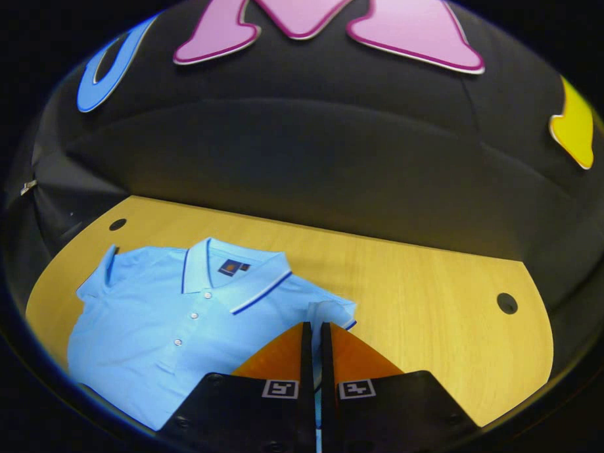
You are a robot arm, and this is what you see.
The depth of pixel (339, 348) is 91 millimetres.
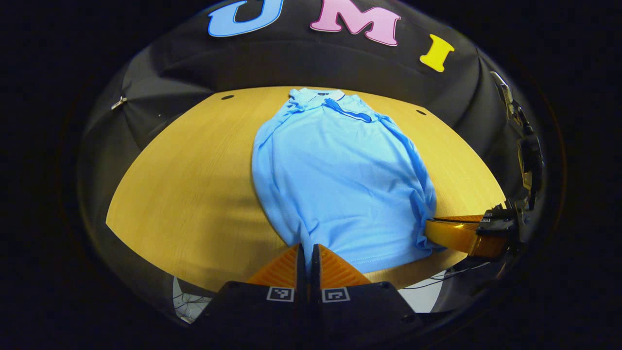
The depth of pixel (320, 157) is 238 millimetres.
